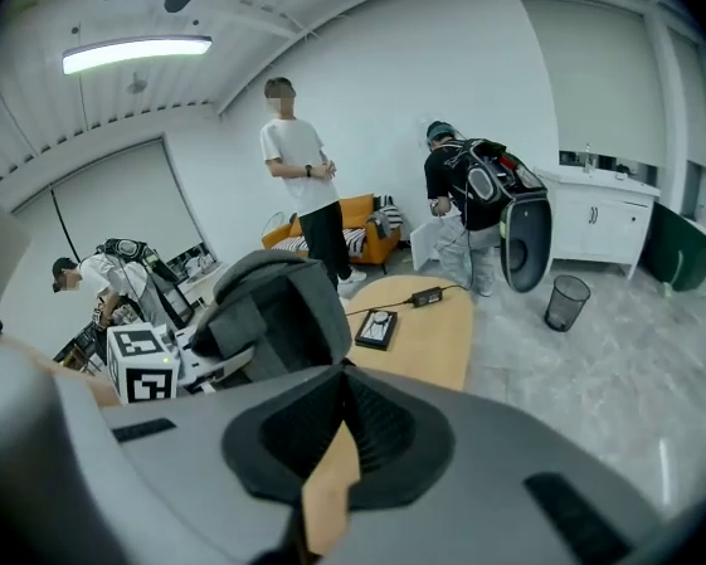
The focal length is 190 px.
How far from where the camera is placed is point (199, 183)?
2037 millimetres

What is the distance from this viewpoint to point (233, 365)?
0.677 ft

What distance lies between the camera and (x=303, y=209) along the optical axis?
1.180m

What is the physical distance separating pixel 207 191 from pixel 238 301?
9.966 feet

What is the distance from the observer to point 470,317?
1.887ft

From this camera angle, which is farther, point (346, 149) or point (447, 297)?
point (346, 149)

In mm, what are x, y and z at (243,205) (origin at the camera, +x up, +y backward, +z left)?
(1199, -2622, 1718)

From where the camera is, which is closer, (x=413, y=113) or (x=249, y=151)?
(x=413, y=113)

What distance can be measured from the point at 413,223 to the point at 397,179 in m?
0.472

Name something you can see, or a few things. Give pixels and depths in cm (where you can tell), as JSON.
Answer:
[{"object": "white shirt", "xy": [307, 181], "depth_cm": 109.8}, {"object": "table", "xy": [439, 331], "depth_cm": 56.9}, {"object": "backpack", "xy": [274, 307]}]

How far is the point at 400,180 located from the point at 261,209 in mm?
2227

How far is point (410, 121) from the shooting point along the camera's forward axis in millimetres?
1311

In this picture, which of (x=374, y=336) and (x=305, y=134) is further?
(x=305, y=134)

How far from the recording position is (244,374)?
228mm

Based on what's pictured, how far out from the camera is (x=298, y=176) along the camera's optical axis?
1.054 meters

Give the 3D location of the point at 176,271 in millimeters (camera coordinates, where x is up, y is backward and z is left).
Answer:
(144, -2108, 2475)

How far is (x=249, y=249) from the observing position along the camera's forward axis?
9.372 ft

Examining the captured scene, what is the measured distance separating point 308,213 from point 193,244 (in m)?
2.316
